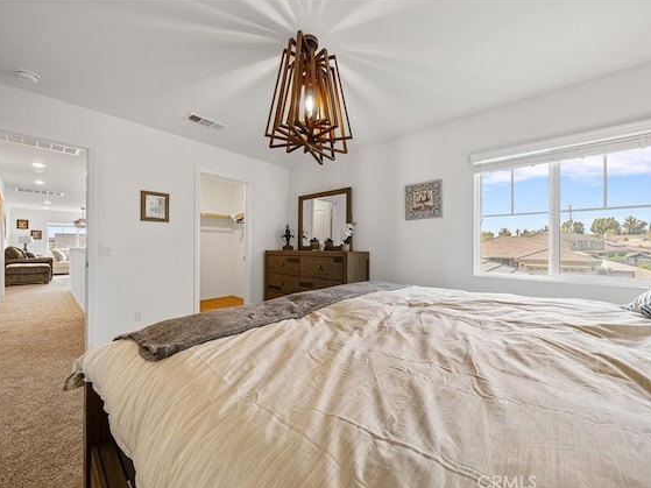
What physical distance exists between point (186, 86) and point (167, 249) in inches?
71.3

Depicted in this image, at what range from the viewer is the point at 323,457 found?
48cm

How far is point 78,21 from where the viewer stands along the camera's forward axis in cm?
167

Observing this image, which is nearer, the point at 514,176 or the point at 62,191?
the point at 514,176

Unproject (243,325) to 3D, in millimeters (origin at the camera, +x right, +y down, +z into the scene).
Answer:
(-323, 320, 1119)

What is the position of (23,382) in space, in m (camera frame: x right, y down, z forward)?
(-2.37, 1.08, 2.15)

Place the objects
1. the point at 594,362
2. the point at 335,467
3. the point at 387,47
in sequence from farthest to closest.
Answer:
the point at 387,47, the point at 594,362, the point at 335,467

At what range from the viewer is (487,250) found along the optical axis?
292 cm

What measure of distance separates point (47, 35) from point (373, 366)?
272 centimetres

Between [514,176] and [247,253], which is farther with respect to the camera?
[247,253]

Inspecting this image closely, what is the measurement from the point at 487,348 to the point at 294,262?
310 centimetres

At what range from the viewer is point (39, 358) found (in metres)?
2.61

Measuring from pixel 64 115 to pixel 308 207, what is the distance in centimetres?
290

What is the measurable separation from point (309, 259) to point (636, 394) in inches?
125

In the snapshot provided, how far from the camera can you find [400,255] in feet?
11.2

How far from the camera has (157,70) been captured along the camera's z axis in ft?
7.07

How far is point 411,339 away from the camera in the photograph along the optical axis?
1.06m

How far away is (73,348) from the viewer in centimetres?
288

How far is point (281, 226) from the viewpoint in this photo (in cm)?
463

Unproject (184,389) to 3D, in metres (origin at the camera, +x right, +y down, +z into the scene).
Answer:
(-0.35, 0.36, 0.70)

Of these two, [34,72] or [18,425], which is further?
[34,72]

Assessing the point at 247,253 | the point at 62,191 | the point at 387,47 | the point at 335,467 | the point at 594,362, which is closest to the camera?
the point at 335,467

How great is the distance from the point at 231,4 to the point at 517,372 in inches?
83.8
